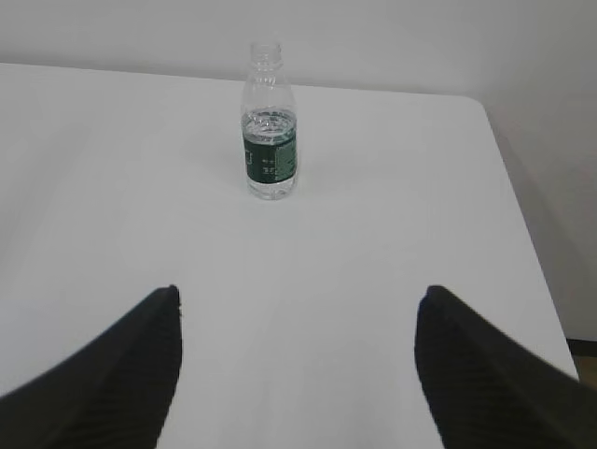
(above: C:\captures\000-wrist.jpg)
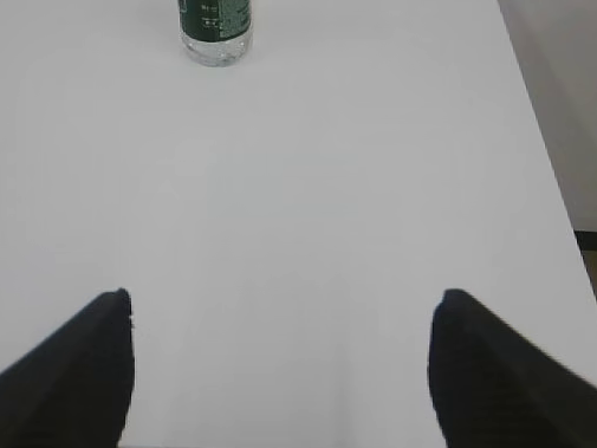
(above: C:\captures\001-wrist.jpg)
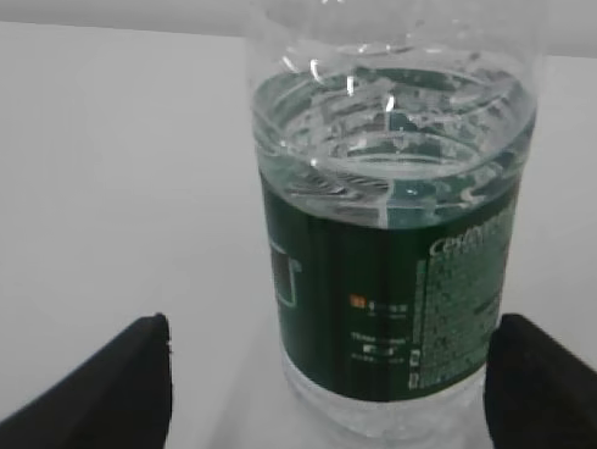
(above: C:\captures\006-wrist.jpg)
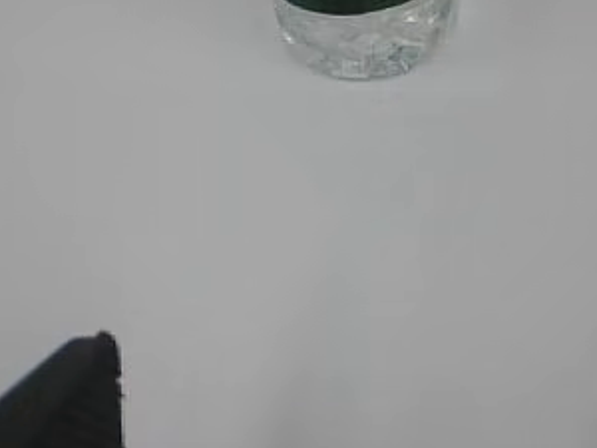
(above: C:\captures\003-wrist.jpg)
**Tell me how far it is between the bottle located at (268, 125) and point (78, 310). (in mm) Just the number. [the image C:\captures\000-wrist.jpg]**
252

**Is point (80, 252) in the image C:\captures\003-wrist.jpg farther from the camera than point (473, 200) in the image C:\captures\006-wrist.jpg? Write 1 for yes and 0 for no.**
1

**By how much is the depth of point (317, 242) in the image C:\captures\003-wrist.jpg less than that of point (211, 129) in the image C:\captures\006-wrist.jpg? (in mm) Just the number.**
43

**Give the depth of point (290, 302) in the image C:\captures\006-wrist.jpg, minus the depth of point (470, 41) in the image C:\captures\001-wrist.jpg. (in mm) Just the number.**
-406

